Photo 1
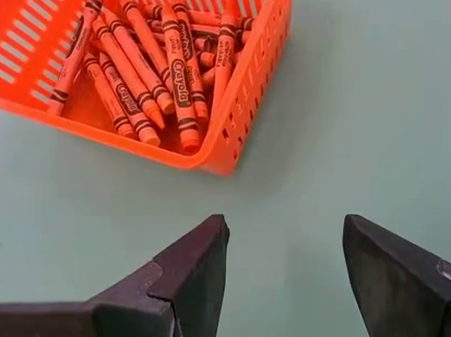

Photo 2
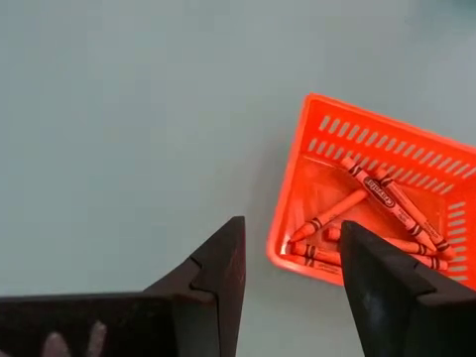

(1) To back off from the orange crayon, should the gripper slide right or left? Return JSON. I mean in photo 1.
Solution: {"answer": "right"}
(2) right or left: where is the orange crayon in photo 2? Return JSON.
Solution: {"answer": "right"}
